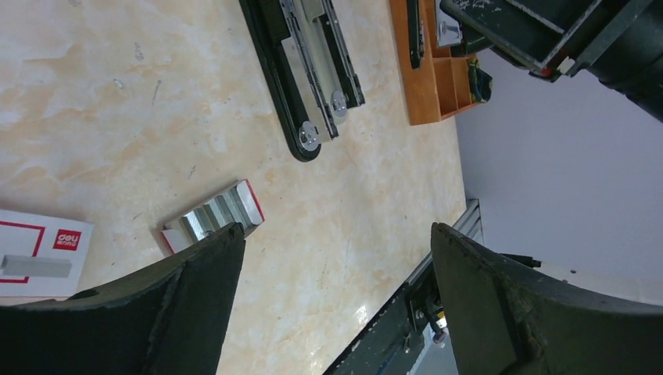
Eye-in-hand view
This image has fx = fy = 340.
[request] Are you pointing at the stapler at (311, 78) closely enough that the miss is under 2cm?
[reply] Nope
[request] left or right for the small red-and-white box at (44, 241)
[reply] left
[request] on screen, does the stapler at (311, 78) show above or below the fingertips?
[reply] Above
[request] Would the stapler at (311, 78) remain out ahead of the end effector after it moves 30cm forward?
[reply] Nope
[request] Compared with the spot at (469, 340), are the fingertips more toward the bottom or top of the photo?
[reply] Top
